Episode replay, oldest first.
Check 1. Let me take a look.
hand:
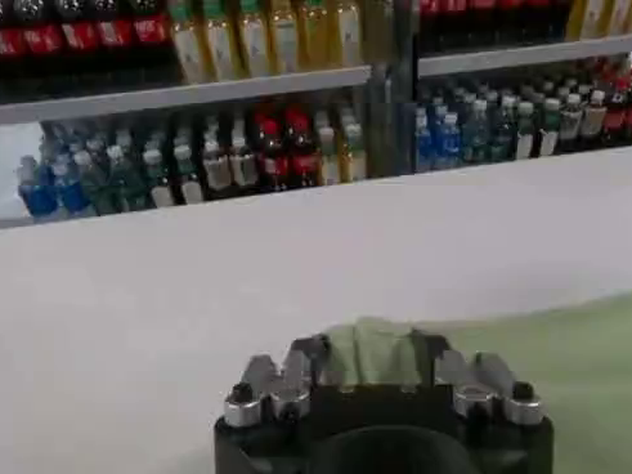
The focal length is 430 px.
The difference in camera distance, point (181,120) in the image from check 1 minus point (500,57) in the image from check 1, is 20 cm.
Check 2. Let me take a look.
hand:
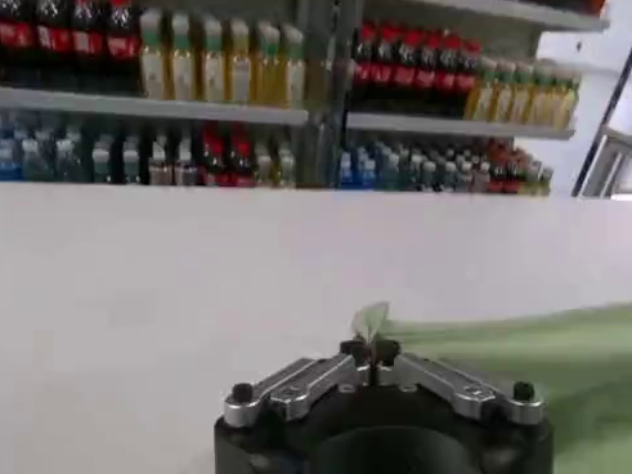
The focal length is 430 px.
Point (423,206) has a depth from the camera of 57 cm.
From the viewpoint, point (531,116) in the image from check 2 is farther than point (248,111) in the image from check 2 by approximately 24 cm.
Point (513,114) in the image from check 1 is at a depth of 110 cm.
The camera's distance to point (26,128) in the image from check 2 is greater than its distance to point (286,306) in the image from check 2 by 87 cm.
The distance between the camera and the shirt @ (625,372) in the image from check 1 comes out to 20 cm.
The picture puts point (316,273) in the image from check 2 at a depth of 40 cm.
